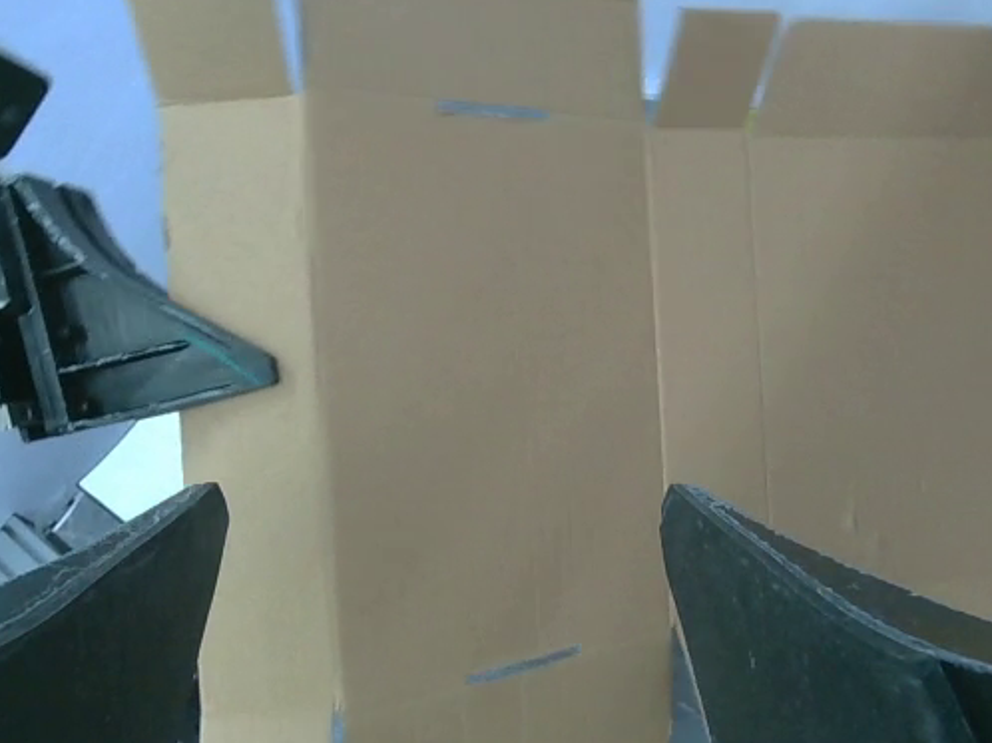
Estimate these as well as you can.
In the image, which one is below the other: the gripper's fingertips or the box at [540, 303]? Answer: the gripper's fingertips
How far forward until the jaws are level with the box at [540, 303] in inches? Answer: 7.7 inches
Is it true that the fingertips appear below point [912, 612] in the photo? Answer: no
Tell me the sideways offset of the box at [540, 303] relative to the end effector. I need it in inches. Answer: 1.9 inches right
